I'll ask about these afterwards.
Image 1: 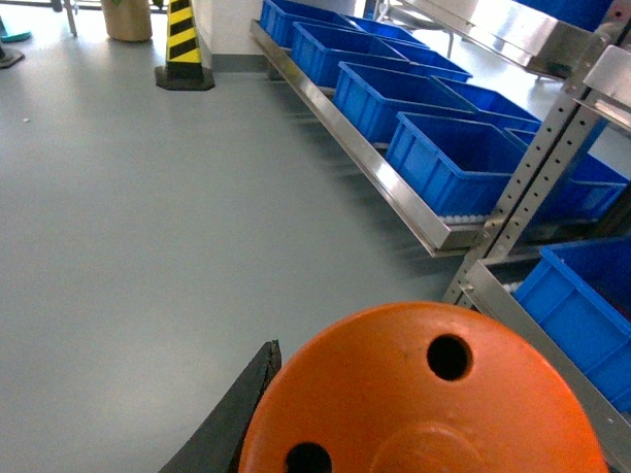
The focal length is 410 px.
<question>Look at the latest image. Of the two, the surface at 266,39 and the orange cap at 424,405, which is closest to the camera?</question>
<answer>The orange cap at 424,405.</answer>
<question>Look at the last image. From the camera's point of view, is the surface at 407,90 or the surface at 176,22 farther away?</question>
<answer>The surface at 176,22.</answer>
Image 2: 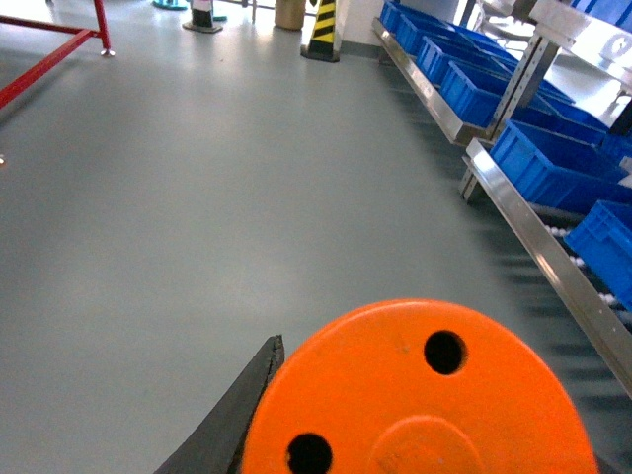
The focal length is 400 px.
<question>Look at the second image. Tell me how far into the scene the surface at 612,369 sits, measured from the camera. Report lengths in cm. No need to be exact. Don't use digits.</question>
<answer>One hundred five centimetres.</answer>
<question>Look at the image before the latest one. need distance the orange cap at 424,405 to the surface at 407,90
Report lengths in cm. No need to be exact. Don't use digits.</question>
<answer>Two hundred one centimetres.</answer>
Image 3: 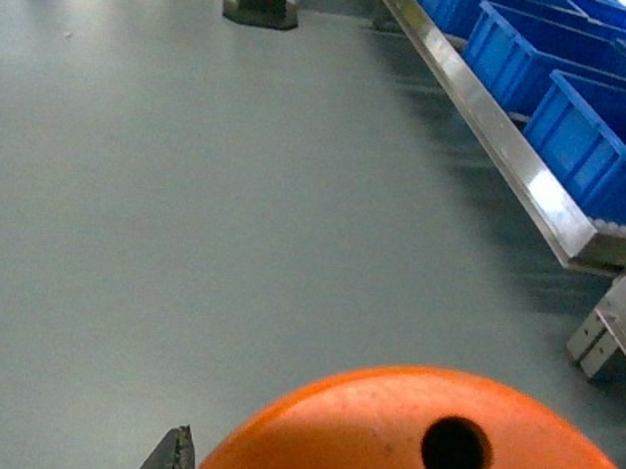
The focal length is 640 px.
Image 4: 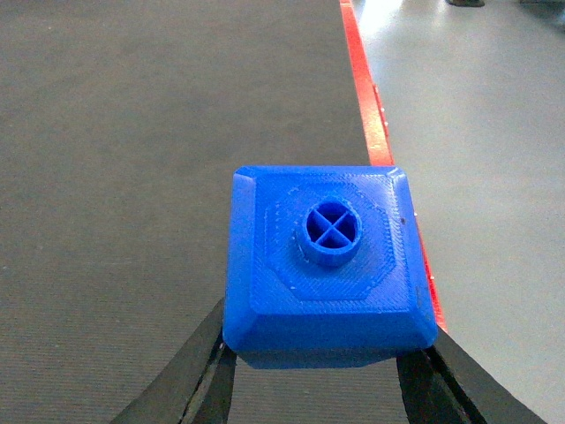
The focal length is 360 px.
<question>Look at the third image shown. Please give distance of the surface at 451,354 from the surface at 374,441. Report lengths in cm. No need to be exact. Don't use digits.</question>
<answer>One hundred fifty-four centimetres.</answer>
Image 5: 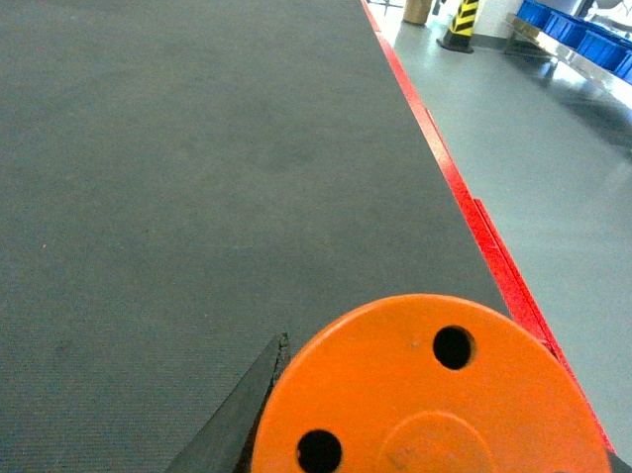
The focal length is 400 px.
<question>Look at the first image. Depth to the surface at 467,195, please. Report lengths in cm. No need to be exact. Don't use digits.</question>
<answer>One hundred twenty-five centimetres.</answer>
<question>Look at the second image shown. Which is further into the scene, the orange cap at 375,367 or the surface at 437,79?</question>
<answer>The surface at 437,79.</answer>
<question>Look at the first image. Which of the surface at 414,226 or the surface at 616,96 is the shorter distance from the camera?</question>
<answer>The surface at 616,96.</answer>
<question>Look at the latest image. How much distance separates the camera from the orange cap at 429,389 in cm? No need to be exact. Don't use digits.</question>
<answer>Six centimetres.</answer>
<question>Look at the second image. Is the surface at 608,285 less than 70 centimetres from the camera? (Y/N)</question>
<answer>N.</answer>
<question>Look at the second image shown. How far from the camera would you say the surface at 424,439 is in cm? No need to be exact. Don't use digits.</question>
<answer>Seven centimetres.</answer>
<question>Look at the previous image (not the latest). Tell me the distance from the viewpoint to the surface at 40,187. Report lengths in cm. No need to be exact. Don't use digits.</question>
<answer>Forty-one centimetres.</answer>
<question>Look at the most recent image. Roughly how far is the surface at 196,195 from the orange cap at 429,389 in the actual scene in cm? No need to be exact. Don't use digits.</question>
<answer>Forty centimetres.</answer>
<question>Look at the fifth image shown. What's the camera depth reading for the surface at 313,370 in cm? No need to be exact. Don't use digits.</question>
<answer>Six centimetres.</answer>
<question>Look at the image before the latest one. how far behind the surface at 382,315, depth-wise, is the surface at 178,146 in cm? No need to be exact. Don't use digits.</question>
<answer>Forty-one centimetres.</answer>
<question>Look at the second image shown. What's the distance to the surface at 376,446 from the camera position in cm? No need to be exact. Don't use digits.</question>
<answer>Seven centimetres.</answer>
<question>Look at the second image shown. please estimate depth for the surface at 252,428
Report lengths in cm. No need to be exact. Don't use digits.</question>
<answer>Seven centimetres.</answer>
